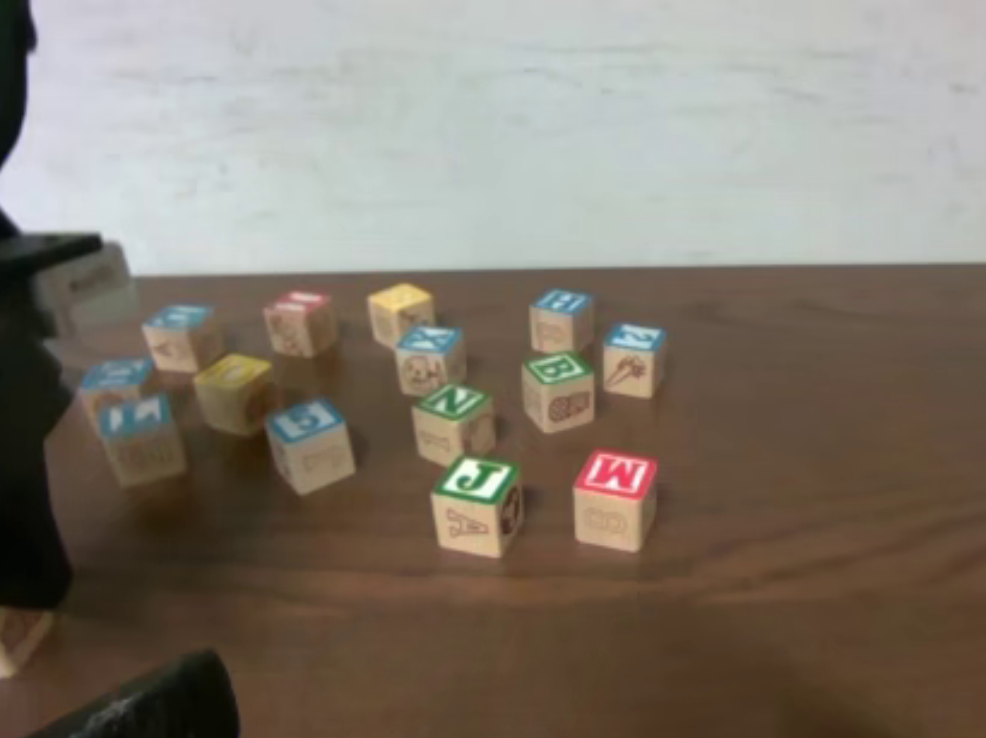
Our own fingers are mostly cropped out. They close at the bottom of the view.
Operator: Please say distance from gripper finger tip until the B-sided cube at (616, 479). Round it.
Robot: approximately 0.24 m
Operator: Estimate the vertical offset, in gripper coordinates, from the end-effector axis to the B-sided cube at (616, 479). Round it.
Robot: 0.09 m down
